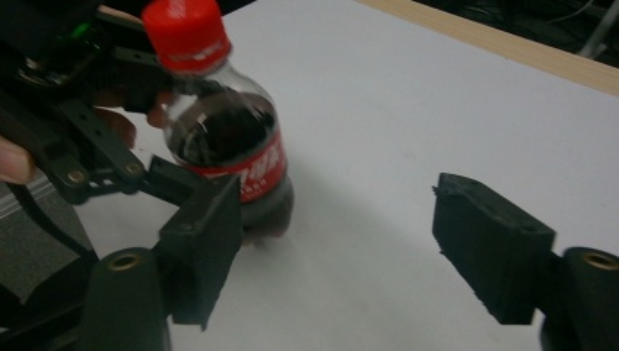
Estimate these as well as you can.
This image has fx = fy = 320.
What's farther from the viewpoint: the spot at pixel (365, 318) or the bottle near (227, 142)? spot at pixel (365, 318)
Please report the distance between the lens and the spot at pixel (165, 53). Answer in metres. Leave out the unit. 0.128
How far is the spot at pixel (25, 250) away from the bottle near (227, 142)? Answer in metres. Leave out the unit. 1.219
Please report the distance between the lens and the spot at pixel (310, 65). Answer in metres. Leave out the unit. 0.426
